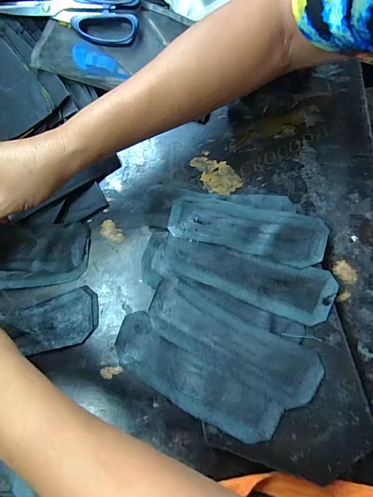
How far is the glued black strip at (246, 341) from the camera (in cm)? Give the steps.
Edges: (154, 295), (317, 390)
Real size ~ 16.4 cm
Apparent size = sqrt((317 - 154)**2 + (390 - 295)**2) = 189 px
Focal length ~ 320 px
Distance from the camera = focal length * real size / apparent size = 320 * 16.4 / 189 = 27.8 cm
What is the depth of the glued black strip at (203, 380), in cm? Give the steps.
Edges: (118, 333), (275, 430)
Real size ~ 16.0 cm
Apparent size = sqrt((275 - 118)**2 + (430 - 333)**2) = 185 px
Distance from the camera = focal length * real size / apparent size = 320 * 16.0 / 185 = 27.7 cm
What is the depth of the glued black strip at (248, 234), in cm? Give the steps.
Edges: (173, 202), (327, 242)
Real size ~ 15.3 cm
Apparent size = sqrt((327 - 173)**2 + (242 - 202)**2) = 159 px
Distance from the camera = focal length * real size / apparent size = 320 * 15.3 / 159 = 30.8 cm
